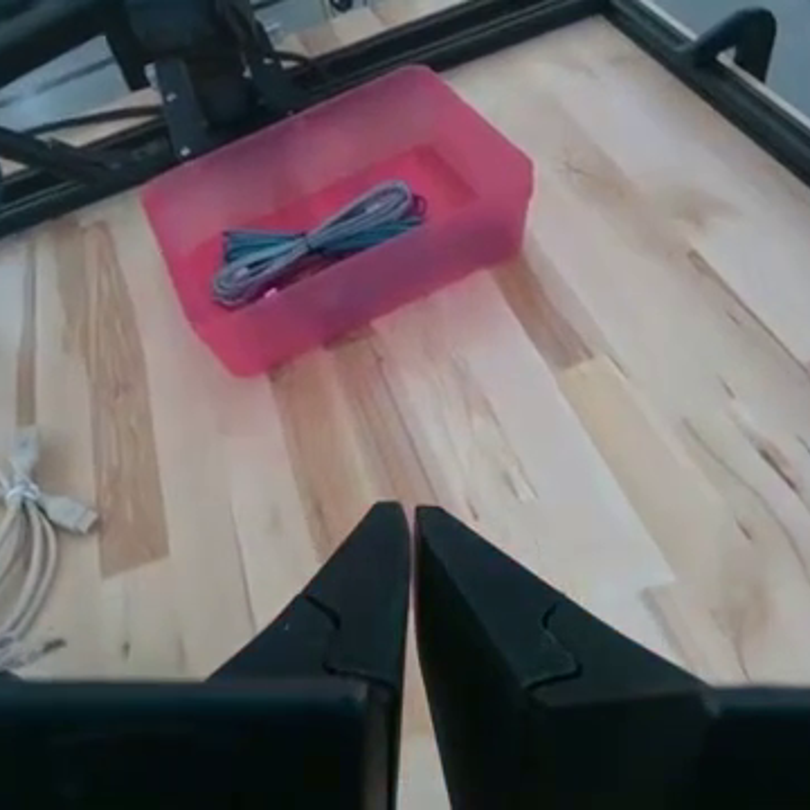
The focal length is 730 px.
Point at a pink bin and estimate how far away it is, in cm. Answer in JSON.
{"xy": [397, 131], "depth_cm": 62.1}
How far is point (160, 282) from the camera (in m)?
0.61
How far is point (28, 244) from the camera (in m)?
0.69
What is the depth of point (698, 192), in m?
0.53
